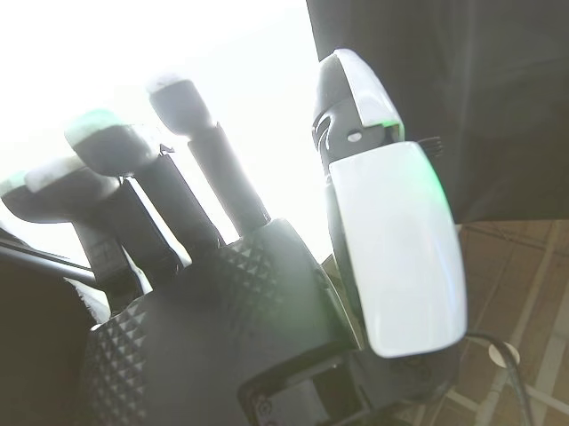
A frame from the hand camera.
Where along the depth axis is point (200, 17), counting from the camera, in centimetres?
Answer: It's roughly 36.5cm from the lens.
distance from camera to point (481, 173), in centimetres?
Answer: Somewhere near 85.0cm.
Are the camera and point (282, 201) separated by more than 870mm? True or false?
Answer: False.
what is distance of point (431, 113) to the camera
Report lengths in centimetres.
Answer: Somewhere near 75.5cm.
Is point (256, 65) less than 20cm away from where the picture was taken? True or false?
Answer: False.
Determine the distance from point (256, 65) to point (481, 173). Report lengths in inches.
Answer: Approximately 28.6in.
